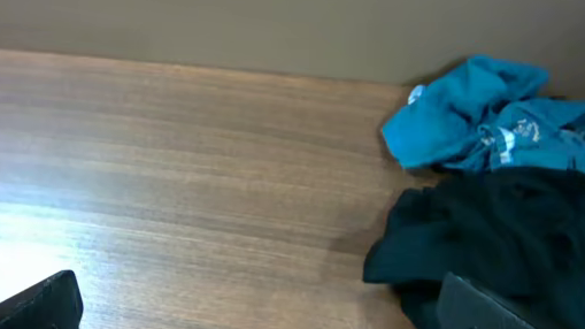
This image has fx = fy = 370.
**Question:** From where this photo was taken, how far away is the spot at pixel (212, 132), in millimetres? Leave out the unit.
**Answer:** 466

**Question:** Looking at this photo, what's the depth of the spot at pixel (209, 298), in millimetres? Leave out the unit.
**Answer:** 372

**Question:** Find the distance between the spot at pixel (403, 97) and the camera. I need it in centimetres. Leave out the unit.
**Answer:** 50.7

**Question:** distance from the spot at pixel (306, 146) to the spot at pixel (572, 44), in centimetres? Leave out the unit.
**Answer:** 32.4

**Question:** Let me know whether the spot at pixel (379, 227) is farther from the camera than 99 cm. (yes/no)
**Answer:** No

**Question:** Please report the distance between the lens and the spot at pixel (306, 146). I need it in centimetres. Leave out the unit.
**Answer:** 46.3

